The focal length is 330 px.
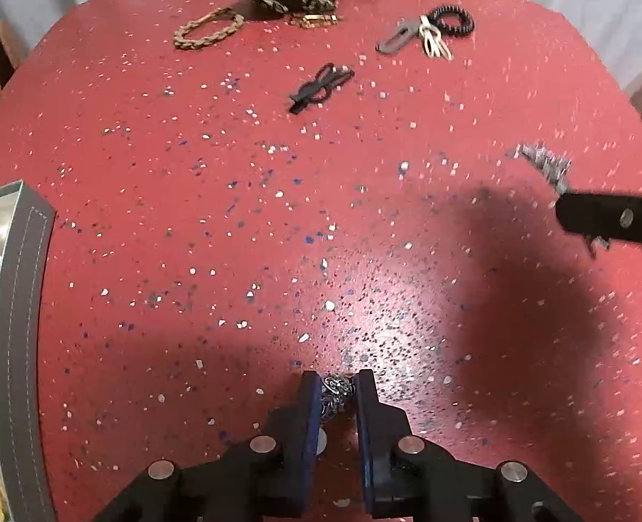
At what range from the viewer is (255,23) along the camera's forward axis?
0.265m

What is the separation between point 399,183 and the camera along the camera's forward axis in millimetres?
200

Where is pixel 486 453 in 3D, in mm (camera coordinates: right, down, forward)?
(91, 105, 144)

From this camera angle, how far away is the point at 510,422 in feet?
0.495

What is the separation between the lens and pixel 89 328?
160 millimetres

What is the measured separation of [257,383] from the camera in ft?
0.510

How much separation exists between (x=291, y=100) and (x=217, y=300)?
0.151 m

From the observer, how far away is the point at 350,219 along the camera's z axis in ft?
0.620

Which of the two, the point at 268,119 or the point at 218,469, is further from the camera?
the point at 268,119

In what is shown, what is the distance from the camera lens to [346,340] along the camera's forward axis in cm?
16.5

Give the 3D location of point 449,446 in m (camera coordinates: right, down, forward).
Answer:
(0.067, 0.097, 0.146)

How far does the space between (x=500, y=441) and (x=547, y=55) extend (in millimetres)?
450

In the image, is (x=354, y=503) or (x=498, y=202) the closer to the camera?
(x=354, y=503)

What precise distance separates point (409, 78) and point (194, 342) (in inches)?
9.86

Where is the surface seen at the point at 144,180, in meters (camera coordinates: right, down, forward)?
(-0.117, -0.056, 0.195)

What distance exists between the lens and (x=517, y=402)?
0.508 ft

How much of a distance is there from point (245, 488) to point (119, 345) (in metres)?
0.139

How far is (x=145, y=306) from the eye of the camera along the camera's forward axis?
16.7 centimetres

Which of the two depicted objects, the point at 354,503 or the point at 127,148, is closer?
the point at 354,503

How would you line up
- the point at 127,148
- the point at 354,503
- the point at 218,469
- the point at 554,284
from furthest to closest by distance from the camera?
the point at 127,148
the point at 554,284
the point at 354,503
the point at 218,469

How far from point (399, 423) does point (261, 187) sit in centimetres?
15.3

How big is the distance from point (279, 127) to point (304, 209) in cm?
6.8

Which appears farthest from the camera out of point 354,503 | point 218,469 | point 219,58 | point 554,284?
point 219,58
